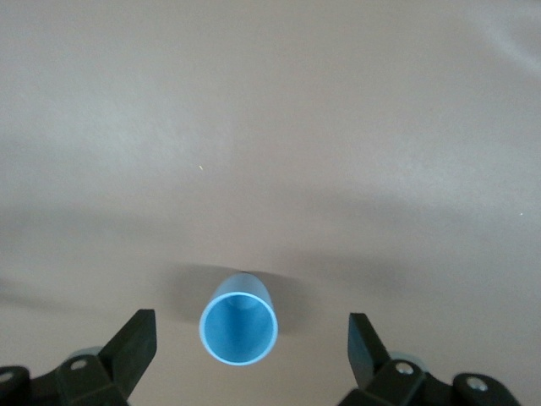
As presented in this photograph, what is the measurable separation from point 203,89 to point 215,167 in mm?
96

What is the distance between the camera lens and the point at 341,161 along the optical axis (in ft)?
1.37

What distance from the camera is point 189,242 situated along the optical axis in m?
0.42

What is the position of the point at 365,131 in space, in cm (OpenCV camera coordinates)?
(11.7, -9.5, 41.5)

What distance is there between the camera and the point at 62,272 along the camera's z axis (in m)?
0.42

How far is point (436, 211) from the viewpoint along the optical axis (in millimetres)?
431

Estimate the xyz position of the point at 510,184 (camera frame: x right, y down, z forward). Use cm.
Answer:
(31.6, -2.9, 43.1)

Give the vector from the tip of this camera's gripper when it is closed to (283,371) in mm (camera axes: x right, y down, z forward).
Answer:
(25, 165, 285)

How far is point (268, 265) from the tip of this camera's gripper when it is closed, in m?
0.27

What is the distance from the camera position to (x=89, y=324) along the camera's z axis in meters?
0.43

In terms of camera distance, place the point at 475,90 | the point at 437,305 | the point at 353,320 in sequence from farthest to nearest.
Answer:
1. the point at 437,305
2. the point at 475,90
3. the point at 353,320

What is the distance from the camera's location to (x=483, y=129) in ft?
1.38

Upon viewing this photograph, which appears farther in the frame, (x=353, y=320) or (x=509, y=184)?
(x=509, y=184)

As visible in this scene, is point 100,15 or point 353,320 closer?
point 353,320

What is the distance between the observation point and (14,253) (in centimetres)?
41.6

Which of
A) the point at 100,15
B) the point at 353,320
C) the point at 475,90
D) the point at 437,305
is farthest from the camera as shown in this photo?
the point at 437,305

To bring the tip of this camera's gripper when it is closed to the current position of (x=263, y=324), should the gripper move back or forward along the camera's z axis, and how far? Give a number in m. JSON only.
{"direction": "forward", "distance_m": 0.224}

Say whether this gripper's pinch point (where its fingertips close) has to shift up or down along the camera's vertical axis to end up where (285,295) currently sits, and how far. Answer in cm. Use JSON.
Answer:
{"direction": "down", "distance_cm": 5.6}

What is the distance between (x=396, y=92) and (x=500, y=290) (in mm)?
306

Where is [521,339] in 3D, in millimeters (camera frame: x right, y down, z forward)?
(349, 187, 457)

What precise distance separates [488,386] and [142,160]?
40.2 centimetres

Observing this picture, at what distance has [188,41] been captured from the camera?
39.3 cm

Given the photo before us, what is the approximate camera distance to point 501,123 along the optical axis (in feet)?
1.38

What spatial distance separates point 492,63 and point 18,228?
63.7 cm

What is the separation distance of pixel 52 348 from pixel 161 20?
44.3 cm

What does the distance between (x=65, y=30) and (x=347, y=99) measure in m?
0.35
